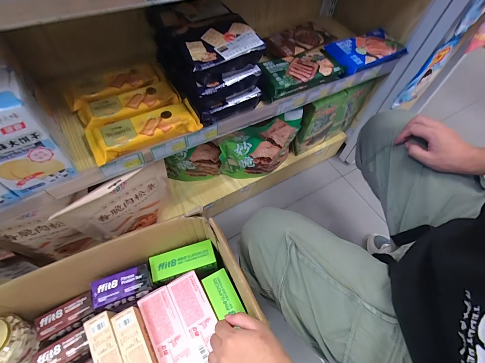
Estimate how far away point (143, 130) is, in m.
0.47
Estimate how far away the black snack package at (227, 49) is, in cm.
45.2
